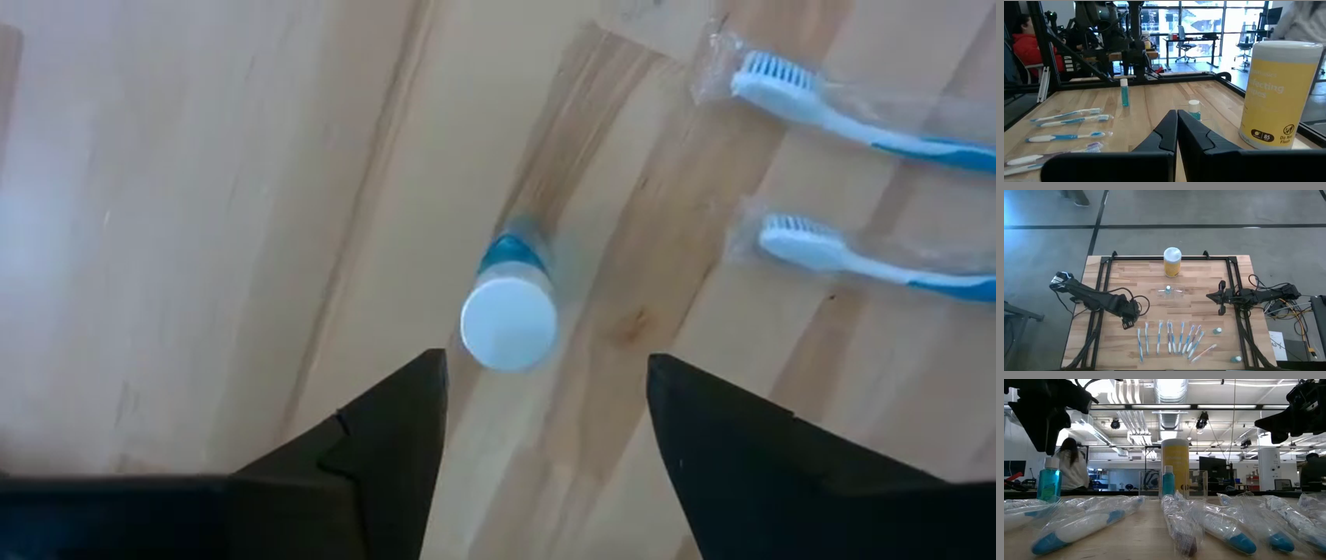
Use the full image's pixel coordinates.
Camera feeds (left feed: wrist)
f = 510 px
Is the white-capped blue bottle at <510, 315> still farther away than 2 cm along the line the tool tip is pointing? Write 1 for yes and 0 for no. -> 0
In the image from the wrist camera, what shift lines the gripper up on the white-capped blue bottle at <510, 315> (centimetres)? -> 0.8 cm to the left, 1.0 cm up
